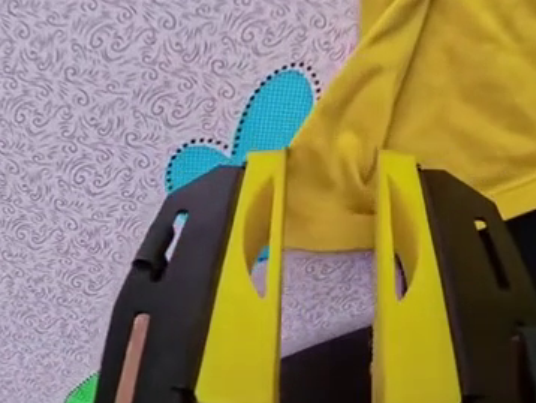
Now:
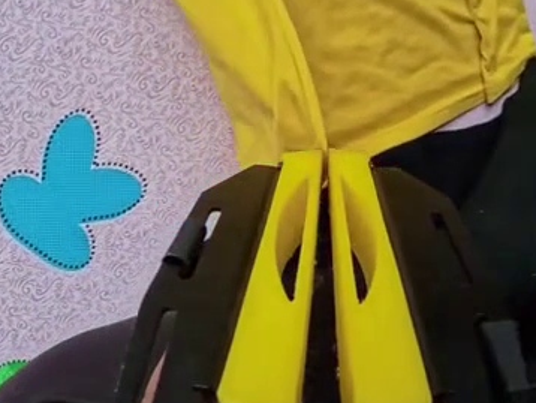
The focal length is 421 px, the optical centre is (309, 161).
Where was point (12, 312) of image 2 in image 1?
hidden
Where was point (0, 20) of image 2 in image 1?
out of view
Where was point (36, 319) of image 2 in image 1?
hidden
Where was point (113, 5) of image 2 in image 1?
out of view
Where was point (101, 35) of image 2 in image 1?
out of view
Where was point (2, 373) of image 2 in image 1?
hidden
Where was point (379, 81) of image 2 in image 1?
out of view
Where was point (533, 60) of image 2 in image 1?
out of view
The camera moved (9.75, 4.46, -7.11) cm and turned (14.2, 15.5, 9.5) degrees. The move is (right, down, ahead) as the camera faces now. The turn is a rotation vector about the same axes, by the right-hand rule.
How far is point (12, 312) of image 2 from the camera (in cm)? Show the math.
Same point in image 1: hidden, so can't triangulate
Estimated depth ≈ 25.4 cm
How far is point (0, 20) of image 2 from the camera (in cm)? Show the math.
Same point in image 1: out of view, so can't triangulate
Estimated depth ≈ 23.3 cm
